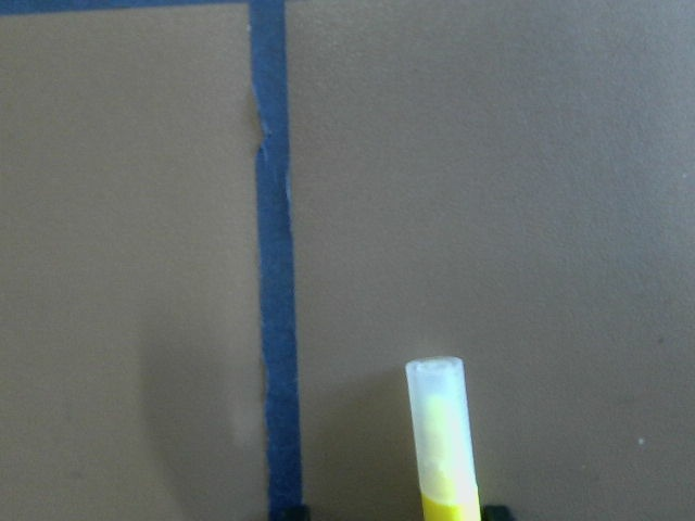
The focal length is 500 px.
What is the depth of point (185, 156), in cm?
14.4
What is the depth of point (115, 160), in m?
0.145
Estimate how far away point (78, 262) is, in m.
0.146
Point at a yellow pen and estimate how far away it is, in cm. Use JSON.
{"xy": [436, 379], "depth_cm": 13.5}
